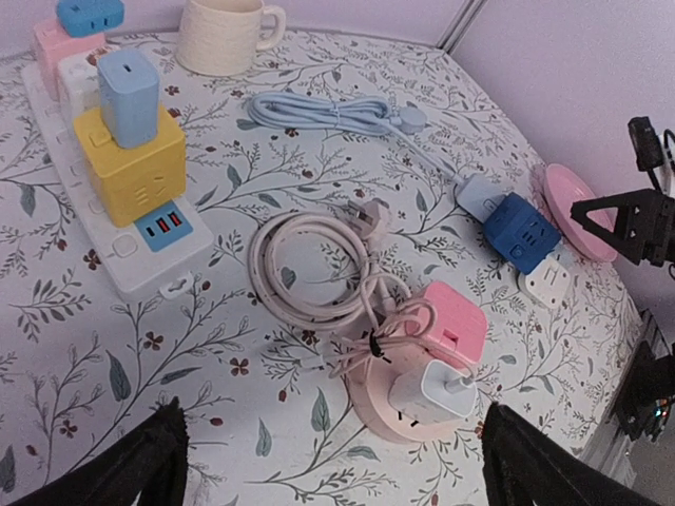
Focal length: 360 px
Suppose the blue plug cube at <517, 229> slid a tiny bit left within the picture. Would its on-screen distance from the pink cube at <55, 44> grow? Return JSON.
Answer:
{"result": "no"}
Imagine looking back at the camera from the far side of the scene. Would the pink cube at <55, 44> be on your left or right compared to the blue plug cube at <517, 229>? Return JSON.
Answer:
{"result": "right"}
